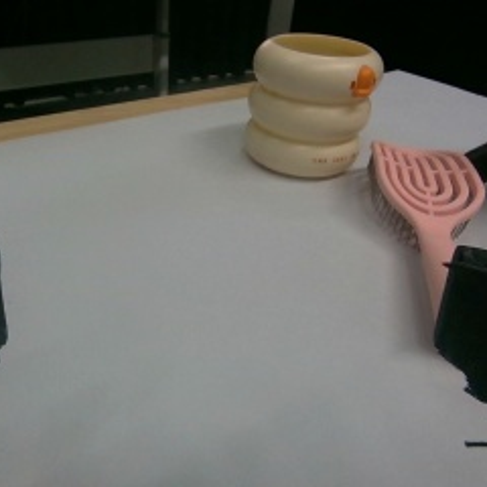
Question: How wide is the cream ribbed container where the fingers would close on it (millimetres)? Answer in JSON.
Answer: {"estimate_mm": 98}

